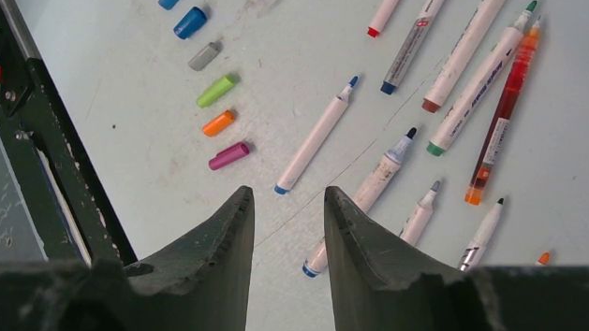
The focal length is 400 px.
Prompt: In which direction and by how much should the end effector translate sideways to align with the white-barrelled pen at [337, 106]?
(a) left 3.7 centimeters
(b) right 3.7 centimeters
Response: b

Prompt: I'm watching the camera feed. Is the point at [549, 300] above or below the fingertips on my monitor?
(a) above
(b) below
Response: b

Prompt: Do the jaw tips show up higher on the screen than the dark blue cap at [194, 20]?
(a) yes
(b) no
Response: b

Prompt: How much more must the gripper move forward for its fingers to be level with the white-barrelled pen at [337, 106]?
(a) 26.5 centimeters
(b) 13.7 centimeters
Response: b

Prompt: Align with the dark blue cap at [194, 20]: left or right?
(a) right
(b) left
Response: b

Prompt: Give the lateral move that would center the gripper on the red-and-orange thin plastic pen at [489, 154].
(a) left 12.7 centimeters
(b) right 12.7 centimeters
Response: b

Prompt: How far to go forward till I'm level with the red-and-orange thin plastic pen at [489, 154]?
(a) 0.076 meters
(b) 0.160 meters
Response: a

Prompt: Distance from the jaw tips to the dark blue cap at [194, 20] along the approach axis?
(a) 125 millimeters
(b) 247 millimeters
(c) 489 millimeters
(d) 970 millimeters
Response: b

